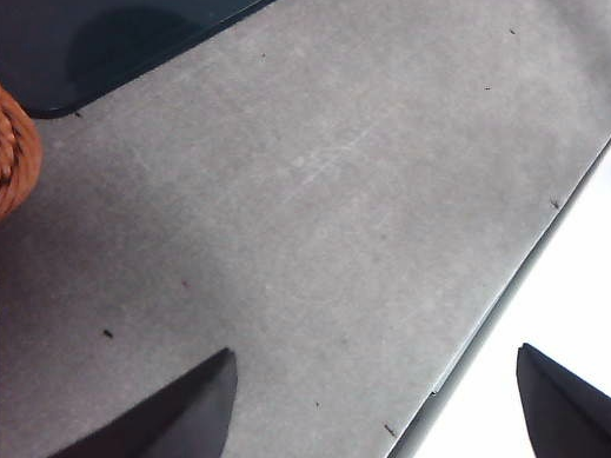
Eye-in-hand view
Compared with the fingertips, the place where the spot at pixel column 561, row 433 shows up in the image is lower.
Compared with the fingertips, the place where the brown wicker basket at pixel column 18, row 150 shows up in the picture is higher.
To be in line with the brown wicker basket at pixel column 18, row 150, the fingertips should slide 5.8 inches left.
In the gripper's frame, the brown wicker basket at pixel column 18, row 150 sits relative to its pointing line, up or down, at 1.0 inches up.
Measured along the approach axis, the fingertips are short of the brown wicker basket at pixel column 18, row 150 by 4.3 inches.
